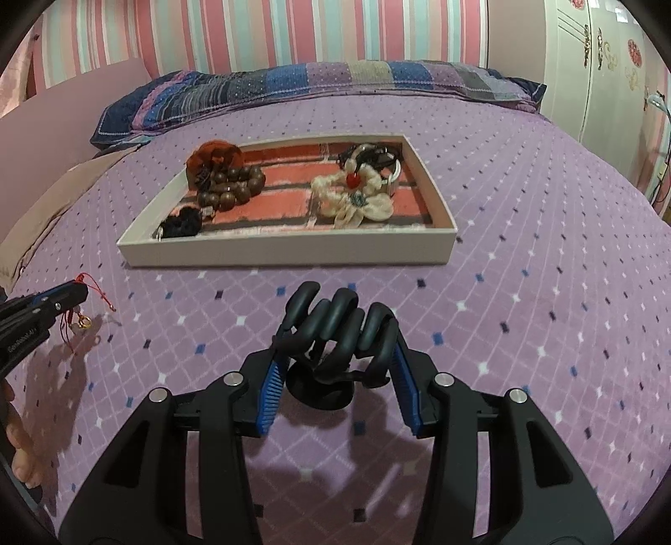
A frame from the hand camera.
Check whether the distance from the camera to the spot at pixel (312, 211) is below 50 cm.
yes
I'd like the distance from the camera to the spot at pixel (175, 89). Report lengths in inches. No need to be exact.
around 36 in
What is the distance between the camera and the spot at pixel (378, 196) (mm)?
around 252 mm
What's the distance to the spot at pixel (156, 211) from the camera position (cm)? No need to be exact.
around 28 cm
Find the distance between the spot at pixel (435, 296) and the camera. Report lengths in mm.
around 183 mm
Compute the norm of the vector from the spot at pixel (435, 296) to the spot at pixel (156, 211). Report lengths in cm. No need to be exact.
around 34 cm
